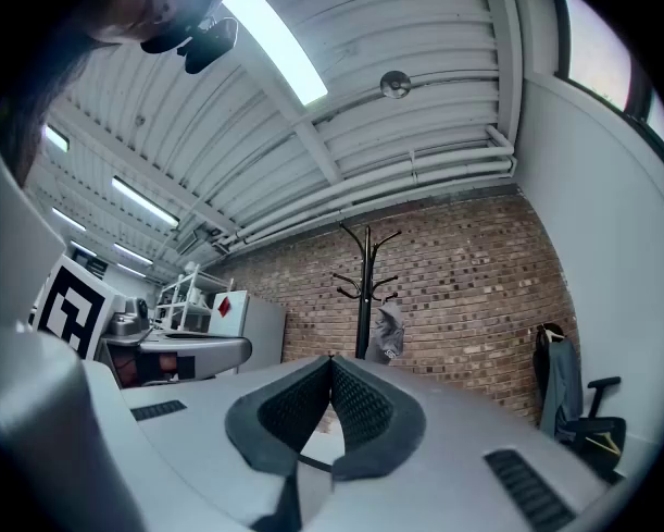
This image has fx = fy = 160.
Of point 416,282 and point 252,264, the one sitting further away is point 252,264.
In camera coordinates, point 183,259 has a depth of 2.9 m.
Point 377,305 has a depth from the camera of 1.3 m.
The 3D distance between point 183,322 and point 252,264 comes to 1.2 m.
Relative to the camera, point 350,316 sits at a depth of 1.4 m.
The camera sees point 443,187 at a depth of 1.4 m.
